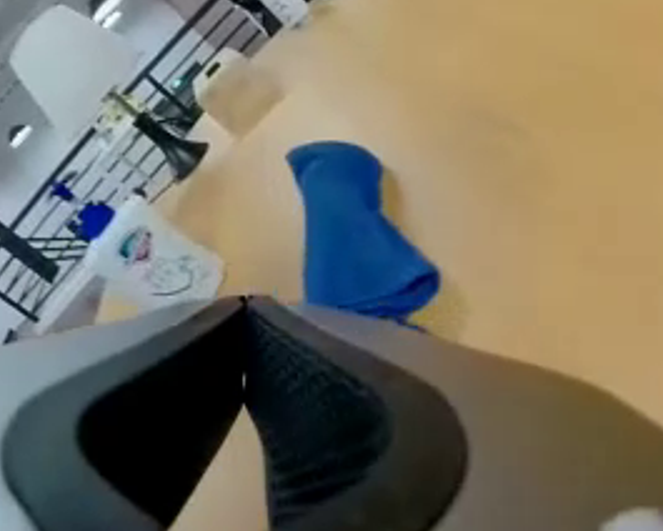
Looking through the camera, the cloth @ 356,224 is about 0.227 metres away.
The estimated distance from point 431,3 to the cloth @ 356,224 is 0.306 metres.
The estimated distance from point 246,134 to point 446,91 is 0.350 metres.
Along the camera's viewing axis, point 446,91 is 0.275 metres out.
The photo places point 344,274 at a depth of 0.213 metres.
